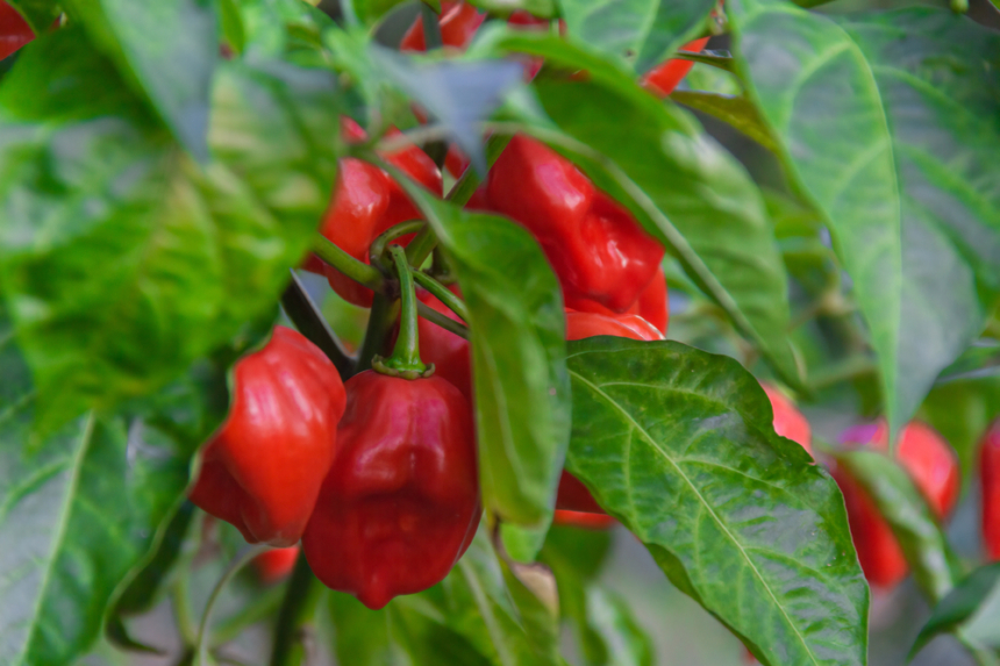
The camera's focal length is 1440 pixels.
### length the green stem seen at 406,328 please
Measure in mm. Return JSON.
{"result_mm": 28}

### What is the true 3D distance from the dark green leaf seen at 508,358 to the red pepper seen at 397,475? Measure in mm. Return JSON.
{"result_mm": 67}

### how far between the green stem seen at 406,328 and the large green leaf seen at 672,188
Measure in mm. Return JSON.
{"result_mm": 74}

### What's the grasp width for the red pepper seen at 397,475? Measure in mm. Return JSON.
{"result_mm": 31}

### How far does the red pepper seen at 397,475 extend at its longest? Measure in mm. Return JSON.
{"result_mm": 76}

